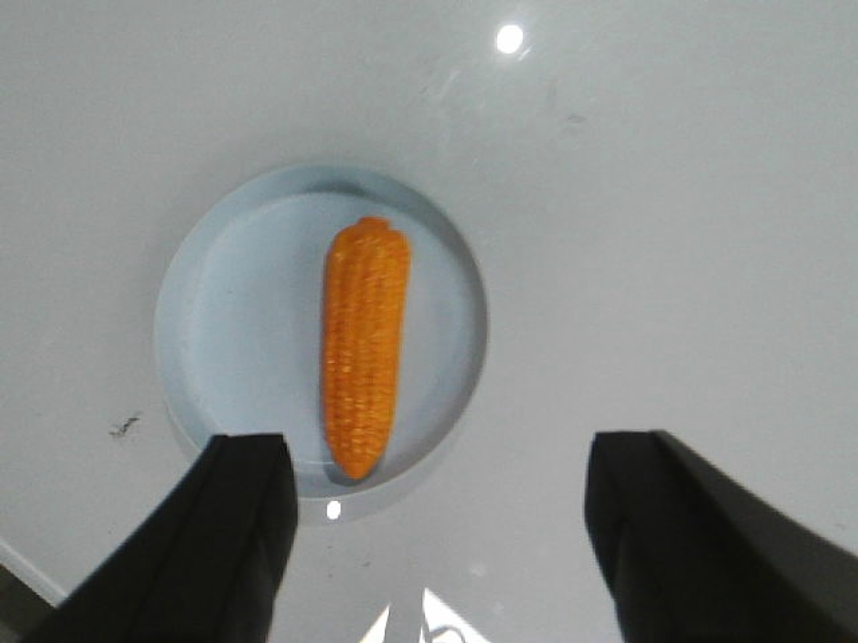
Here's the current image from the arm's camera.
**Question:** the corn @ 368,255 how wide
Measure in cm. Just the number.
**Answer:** 3.9

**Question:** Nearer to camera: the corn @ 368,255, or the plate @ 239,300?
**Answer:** corn

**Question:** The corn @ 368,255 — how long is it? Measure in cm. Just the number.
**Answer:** 13.6

